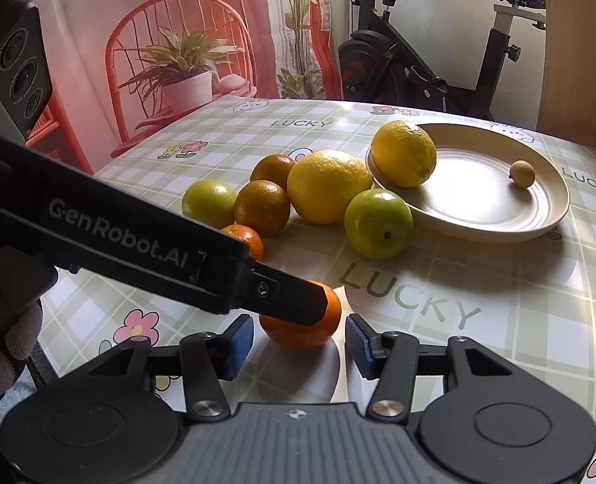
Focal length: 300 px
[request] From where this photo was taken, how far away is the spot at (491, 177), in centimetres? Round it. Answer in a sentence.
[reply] The camera sees the spot at (491, 177) at a depth of 25 cm.
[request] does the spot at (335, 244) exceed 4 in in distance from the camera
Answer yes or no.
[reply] yes
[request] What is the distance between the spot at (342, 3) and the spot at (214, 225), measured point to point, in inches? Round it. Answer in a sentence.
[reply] The distance from the spot at (342, 3) to the spot at (214, 225) is 60 in.
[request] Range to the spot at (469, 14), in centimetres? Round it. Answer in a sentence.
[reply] The spot at (469, 14) has a depth from the camera of 82 cm.
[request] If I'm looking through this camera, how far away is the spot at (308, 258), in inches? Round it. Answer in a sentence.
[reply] The z-distance from the camera to the spot at (308, 258) is 8 in.
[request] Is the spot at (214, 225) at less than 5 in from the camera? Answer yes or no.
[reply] no
